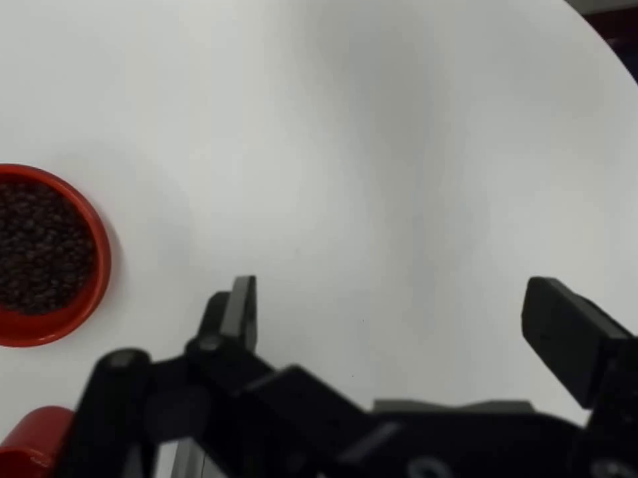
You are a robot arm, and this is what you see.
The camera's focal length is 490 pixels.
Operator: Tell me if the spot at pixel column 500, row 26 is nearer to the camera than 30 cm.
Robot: No.
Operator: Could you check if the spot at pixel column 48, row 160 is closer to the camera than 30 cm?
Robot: No.
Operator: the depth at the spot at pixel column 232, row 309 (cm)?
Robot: 13.3
